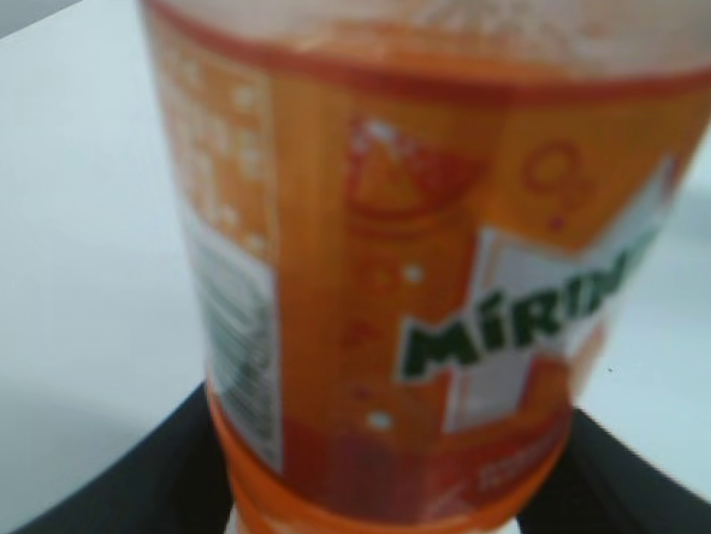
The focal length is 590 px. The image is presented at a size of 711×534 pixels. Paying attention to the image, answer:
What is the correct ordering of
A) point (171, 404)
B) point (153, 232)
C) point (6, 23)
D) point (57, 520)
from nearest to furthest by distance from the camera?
point (57, 520) < point (171, 404) < point (153, 232) < point (6, 23)

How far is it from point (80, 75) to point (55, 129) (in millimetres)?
75

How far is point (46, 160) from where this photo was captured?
0.308 m

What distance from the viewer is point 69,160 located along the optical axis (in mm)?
310

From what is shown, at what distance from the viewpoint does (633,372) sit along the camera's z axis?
0.742 feet

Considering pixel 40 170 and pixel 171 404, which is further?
pixel 40 170

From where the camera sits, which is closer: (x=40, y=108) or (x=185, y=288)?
(x=185, y=288)

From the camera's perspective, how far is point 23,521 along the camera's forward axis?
17.2 cm

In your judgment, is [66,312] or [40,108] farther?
[40,108]

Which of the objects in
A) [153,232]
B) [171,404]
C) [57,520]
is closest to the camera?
[57,520]

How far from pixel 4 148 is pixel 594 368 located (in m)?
0.305

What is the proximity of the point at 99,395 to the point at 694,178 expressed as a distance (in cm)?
32.0

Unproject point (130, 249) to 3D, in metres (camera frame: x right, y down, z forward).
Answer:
(-0.099, -0.008, 0.262)

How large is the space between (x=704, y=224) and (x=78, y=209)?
1.010 feet

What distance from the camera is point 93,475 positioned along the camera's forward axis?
18.3cm

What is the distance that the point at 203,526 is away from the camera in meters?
0.096

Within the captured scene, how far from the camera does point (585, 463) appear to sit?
0.279 ft

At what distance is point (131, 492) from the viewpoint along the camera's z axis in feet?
0.260

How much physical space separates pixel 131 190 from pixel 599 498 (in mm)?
269

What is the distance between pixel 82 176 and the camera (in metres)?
0.301

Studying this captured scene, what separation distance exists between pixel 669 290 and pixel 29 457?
0.254m

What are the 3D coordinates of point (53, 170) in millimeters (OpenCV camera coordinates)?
(-153, -49, 302)

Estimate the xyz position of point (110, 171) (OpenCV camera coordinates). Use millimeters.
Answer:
(-127, -50, 307)
